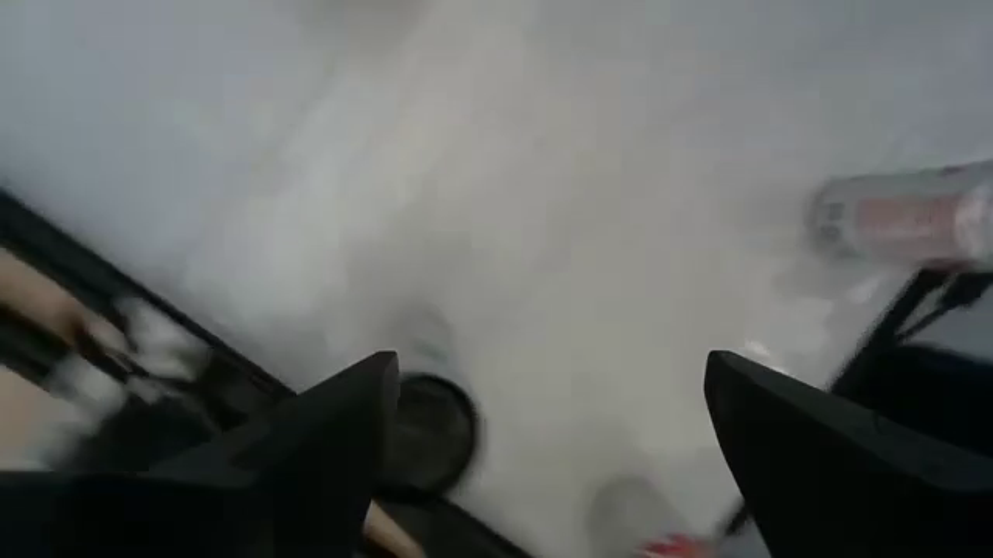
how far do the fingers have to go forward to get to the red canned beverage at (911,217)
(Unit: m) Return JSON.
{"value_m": 0.217}
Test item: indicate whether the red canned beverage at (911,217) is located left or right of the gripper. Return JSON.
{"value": "right"}
